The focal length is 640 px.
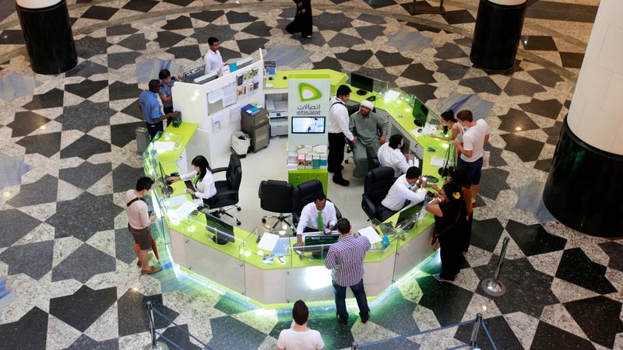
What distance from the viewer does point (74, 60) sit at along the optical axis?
11.4 metres

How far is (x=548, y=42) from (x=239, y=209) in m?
7.76

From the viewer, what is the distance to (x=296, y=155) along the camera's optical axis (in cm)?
822

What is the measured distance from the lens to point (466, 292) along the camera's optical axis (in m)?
7.28

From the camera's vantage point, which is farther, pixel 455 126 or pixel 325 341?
pixel 455 126

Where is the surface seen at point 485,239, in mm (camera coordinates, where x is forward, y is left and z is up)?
(8031, -2171, -811)

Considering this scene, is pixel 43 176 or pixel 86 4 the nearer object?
pixel 43 176

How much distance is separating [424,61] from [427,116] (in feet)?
11.8

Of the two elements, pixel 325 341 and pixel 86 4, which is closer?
pixel 325 341

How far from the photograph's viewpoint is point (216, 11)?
1348 centimetres

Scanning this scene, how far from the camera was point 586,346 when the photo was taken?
22.0ft

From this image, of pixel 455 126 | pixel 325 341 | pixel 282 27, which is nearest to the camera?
pixel 325 341

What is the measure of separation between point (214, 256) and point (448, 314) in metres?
2.61

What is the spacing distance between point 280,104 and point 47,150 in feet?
11.4

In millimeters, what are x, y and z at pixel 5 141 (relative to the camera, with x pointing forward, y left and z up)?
(9531, 4537, 490)

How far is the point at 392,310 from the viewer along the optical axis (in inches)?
276

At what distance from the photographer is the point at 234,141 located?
927 centimetres

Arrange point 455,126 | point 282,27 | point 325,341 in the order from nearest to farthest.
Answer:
point 325,341, point 455,126, point 282,27

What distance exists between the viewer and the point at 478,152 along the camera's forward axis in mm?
7918

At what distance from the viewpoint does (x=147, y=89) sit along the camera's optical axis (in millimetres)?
10664

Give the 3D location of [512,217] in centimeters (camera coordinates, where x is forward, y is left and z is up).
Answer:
(841, -263, -55)

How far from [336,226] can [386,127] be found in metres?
3.01

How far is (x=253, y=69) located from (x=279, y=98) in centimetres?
89
